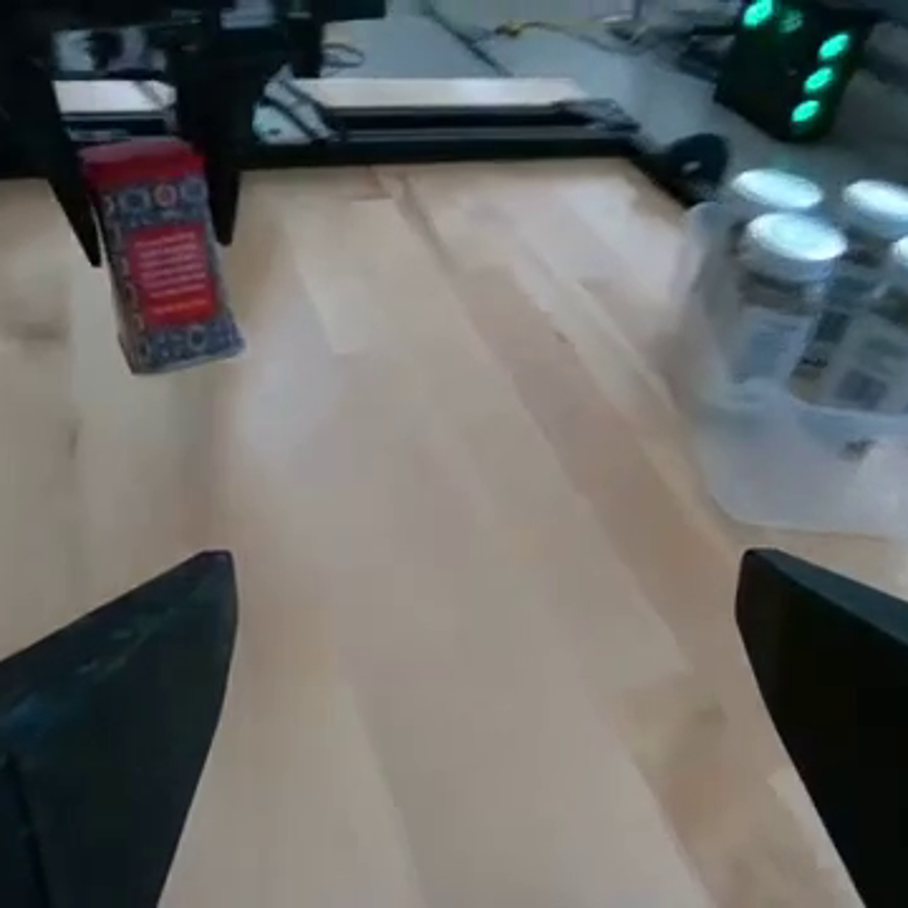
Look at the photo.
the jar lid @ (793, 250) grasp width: 4 cm.
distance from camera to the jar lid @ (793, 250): 40 cm.
